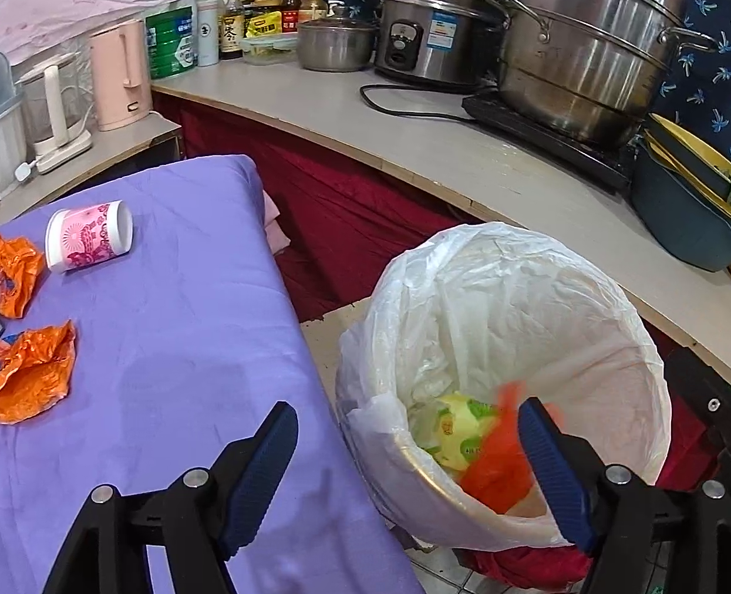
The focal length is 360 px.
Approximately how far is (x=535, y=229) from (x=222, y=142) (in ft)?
2.05

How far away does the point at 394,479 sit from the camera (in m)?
0.20

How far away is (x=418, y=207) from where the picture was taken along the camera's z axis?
0.44m

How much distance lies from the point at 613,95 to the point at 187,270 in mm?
561

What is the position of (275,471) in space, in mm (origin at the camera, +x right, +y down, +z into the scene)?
(-27, 49, 93)

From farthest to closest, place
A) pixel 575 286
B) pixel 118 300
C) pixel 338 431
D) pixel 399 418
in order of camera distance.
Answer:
pixel 575 286 → pixel 118 300 → pixel 338 431 → pixel 399 418

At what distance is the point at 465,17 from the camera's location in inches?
20.23

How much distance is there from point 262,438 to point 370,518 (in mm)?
133

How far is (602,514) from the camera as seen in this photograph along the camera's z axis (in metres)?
0.06

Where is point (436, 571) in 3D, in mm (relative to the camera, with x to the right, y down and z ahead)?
(155, 676, 689)

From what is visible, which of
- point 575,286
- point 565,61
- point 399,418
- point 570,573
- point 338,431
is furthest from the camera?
point 570,573

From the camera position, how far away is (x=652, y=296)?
277mm

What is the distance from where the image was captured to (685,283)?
30.3cm

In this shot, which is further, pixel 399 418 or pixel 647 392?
pixel 647 392

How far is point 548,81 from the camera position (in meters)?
0.39

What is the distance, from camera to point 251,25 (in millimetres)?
756

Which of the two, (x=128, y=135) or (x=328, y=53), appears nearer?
(x=128, y=135)

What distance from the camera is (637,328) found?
0.836 feet

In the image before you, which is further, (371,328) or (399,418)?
(371,328)

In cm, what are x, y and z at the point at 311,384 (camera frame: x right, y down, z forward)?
(-3.8, 6.0, 24.2)

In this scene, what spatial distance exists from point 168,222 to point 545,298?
15.56 inches

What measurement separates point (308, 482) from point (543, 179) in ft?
1.42

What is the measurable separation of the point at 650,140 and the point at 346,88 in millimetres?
515
